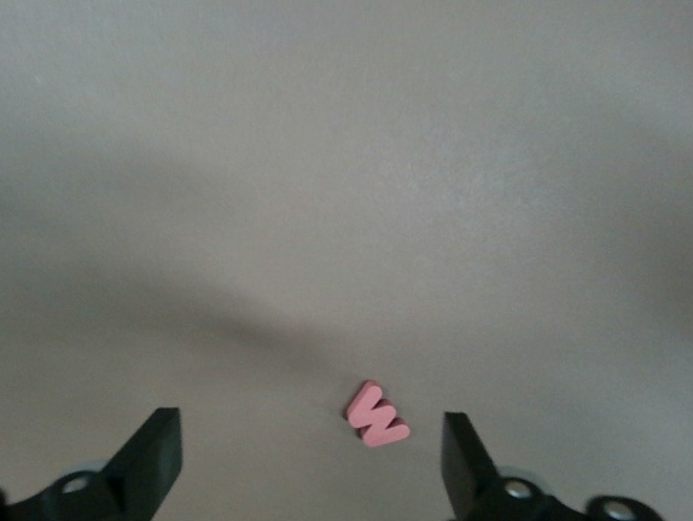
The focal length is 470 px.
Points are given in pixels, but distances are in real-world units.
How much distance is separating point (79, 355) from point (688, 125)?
1.103 feet

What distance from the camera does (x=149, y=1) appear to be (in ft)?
0.682

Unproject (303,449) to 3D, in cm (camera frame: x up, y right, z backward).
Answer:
(-10.2, -2.3, -25.2)

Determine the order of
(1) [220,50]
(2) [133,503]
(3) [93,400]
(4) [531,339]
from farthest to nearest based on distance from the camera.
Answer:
(4) [531,339] → (3) [93,400] → (1) [220,50] → (2) [133,503]

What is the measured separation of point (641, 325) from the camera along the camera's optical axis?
264 mm

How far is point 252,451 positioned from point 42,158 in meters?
0.178

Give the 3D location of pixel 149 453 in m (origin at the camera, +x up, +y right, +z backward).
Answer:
(-0.052, -0.053, -0.126)

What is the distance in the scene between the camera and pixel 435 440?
0.261m

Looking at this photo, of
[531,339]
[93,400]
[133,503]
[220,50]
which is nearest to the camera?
[133,503]

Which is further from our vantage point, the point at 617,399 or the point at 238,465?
the point at 617,399

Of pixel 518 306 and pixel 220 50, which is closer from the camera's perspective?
pixel 220 50

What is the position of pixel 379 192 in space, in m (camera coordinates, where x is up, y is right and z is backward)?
(0.034, 0.017, -0.234)

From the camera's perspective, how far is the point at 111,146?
216 mm

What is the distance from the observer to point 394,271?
24.2 centimetres

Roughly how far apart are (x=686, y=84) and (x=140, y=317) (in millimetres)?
304

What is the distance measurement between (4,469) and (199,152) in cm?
19.0

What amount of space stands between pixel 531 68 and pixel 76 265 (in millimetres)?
243

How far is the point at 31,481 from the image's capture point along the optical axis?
23.8cm

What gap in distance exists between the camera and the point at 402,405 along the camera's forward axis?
255 millimetres

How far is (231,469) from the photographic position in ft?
0.819

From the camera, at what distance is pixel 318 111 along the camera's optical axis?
0.224 meters

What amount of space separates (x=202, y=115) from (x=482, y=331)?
0.591 ft

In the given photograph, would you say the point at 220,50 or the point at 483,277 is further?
the point at 483,277
